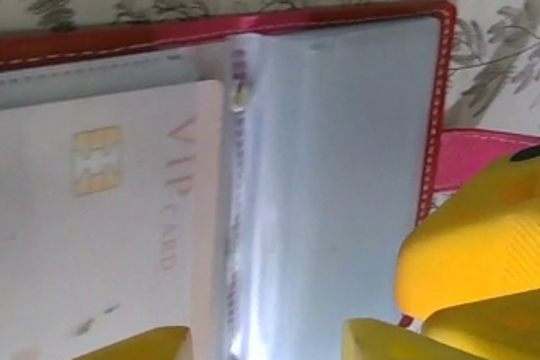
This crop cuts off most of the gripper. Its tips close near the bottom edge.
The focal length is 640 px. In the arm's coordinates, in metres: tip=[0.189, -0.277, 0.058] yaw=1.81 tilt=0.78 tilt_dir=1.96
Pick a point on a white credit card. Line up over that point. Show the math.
White credit card: at (72, 210)
Going straight down, the gripper lands at: (137, 265)
Gap right in the picture ≈ -0.012 m
Gap up in the picture ≈ 0.015 m
Picture right, in the arm's axes = (cos(yaw), sin(yaw)) = (cos(1.81), sin(1.81)) = (-0.237, 0.972)
Picture up, in the arm's axes = (-sin(yaw), cos(yaw)) = (-0.972, -0.237)
Move = gap right × picture right + gap up × picture up = -0.012 × (-0.237, 0.972) + 0.015 × (-0.972, -0.237) = (-0.012, -0.015) m
New position = tip + move = (0.189, -0.277) + (-0.012, -0.015) = (0.177, -0.292) m
Length of the move = √((-0.012)² + (-0.015)²) = 0.019 m
Lined up already (within 0.02 m)? 0.019 < 0.02, so yes
